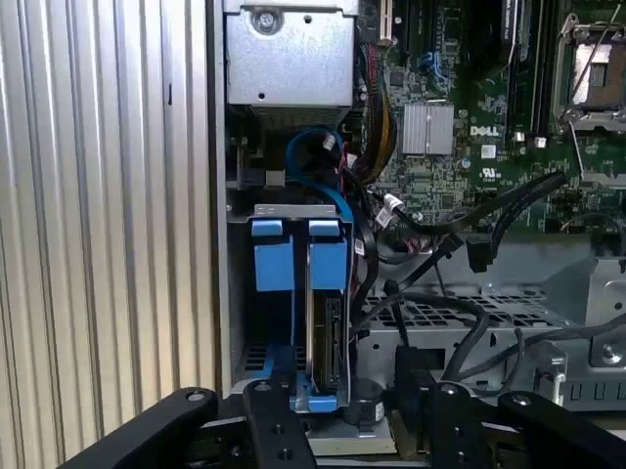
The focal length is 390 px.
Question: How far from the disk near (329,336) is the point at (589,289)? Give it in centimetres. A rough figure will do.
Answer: 21

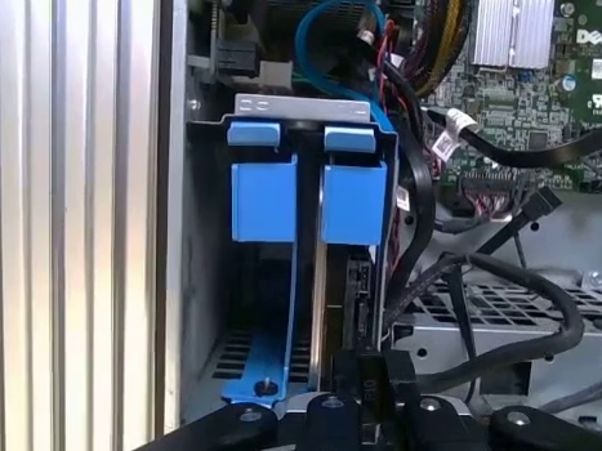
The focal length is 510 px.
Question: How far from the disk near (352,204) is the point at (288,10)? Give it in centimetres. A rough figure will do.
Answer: 12

